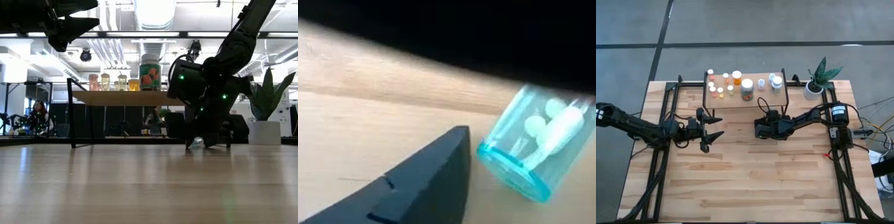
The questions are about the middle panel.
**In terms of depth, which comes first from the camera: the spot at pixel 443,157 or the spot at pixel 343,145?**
the spot at pixel 443,157

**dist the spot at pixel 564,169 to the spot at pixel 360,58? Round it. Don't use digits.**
seven centimetres

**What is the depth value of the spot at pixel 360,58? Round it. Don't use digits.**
twelve centimetres

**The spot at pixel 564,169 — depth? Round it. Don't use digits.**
ten centimetres

